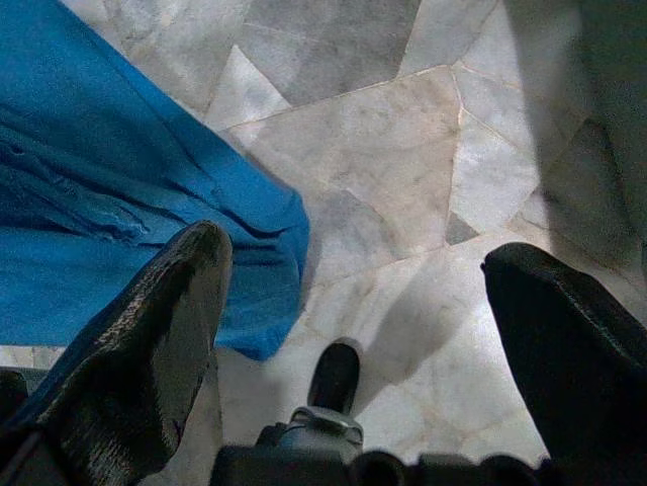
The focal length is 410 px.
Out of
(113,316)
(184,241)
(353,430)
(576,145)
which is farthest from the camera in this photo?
(576,145)

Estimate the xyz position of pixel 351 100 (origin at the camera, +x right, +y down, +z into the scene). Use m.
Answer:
(0.046, -0.252, 0.739)

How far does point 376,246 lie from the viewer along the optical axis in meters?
0.690

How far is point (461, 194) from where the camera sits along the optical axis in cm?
69.8

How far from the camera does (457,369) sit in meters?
0.652

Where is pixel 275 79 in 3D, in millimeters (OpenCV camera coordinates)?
(-95, -299, 758)

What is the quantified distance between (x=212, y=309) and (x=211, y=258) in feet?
0.041

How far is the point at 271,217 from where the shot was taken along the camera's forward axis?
64.9cm

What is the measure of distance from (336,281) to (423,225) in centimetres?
17.6

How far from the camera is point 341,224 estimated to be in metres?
0.699

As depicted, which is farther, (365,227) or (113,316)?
(365,227)

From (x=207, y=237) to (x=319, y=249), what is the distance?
0.604 meters

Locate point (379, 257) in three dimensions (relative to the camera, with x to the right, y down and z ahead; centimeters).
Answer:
(9.0, 3.1, 68.7)

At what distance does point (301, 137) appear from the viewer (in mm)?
733

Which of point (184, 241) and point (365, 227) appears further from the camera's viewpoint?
point (365, 227)

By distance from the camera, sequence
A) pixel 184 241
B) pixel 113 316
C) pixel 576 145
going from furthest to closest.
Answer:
pixel 576 145 > pixel 184 241 > pixel 113 316

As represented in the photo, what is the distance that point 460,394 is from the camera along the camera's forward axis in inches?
25.41

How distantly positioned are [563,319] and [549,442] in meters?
0.026

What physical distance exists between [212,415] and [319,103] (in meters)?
0.569

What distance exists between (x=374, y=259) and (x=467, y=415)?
28.5 cm

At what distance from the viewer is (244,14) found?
787 millimetres

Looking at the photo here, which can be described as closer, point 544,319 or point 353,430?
point 544,319

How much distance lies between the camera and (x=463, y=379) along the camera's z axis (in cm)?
64.9
